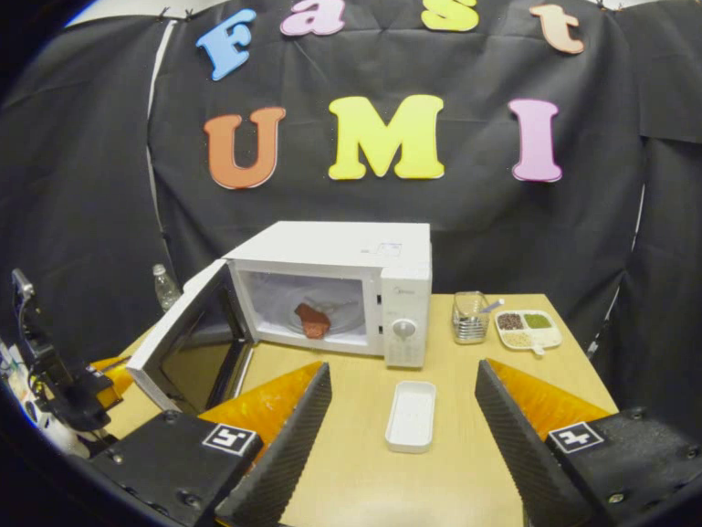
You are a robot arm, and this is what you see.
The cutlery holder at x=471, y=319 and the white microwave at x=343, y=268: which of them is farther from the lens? the cutlery holder
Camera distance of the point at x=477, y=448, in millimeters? 358 millimeters
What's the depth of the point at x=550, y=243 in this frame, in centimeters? 81.0 centimeters
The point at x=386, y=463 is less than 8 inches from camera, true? no
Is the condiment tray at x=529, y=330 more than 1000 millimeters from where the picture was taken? no
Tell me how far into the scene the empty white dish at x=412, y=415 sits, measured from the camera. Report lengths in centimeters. 44.3 centimeters
